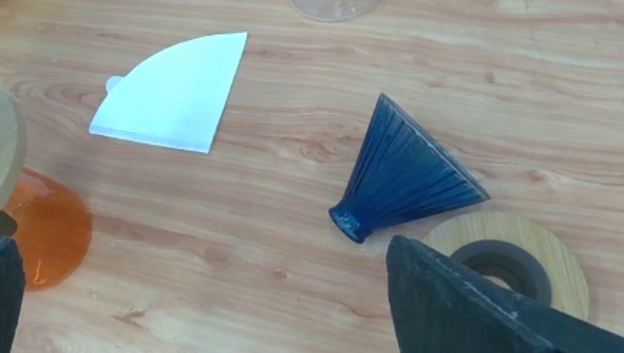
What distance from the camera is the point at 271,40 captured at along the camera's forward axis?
0.521 metres

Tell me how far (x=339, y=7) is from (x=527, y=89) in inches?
6.14

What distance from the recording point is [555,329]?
0.308 ft

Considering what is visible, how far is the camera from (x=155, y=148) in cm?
48.9

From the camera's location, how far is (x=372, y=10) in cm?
52.2

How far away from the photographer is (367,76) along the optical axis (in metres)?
0.493

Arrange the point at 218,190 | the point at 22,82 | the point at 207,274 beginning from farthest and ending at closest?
the point at 22,82
the point at 218,190
the point at 207,274

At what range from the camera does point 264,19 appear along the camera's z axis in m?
0.532

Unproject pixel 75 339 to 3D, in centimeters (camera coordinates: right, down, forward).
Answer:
(-17.2, 11.9, 42.5)

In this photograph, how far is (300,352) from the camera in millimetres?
405

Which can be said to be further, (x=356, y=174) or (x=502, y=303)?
(x=356, y=174)

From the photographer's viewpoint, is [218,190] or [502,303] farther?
[218,190]

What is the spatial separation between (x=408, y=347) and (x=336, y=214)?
0.281 m

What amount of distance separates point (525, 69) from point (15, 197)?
37.3 centimetres

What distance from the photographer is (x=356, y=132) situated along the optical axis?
1.551 ft

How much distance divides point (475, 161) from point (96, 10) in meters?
0.368

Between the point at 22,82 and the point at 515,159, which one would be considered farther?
the point at 22,82

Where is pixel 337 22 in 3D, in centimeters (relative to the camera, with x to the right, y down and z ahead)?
(1.9, -12.8, 52.0)

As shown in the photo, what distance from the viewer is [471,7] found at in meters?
0.508

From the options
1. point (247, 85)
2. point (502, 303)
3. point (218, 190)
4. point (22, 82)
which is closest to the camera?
point (502, 303)

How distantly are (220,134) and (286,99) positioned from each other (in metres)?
0.059

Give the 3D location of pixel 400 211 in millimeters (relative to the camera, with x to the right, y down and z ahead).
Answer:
(54, 22, 404)

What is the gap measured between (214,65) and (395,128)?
186 mm
